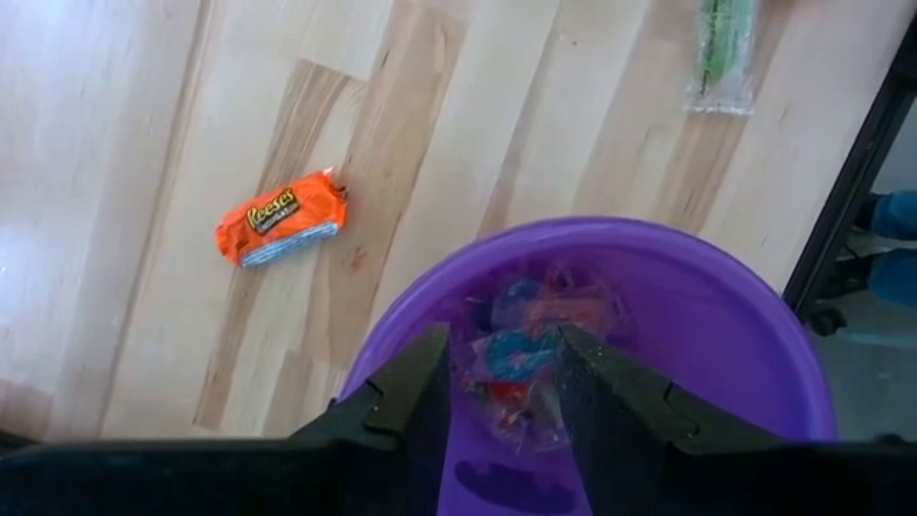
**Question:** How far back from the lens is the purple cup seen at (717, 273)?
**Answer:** 14.2 cm.

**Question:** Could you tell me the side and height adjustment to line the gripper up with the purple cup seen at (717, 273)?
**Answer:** Right 6.8 cm and up 0.4 cm.

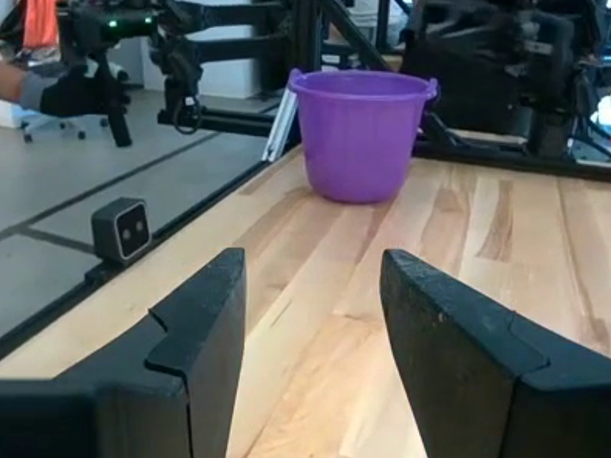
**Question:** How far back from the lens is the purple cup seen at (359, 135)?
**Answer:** 53.3 cm.

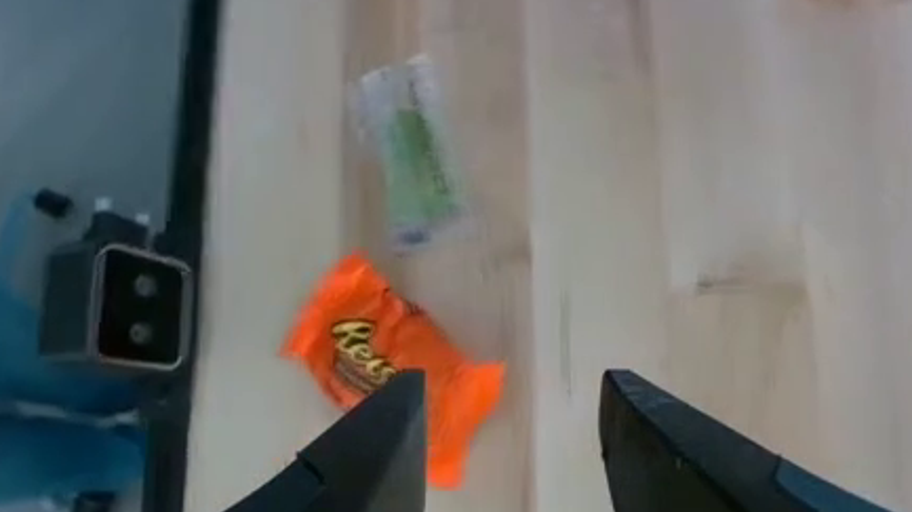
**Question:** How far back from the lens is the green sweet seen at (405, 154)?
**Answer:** 26.2 cm.

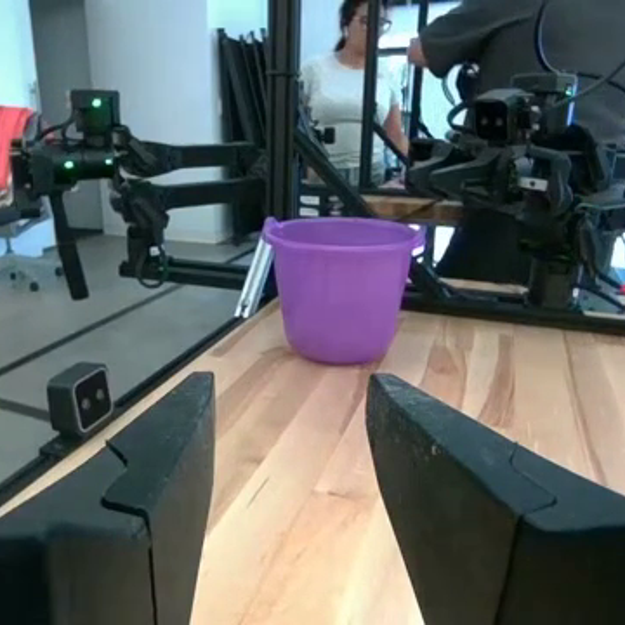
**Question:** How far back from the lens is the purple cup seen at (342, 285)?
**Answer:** 54.1 cm.

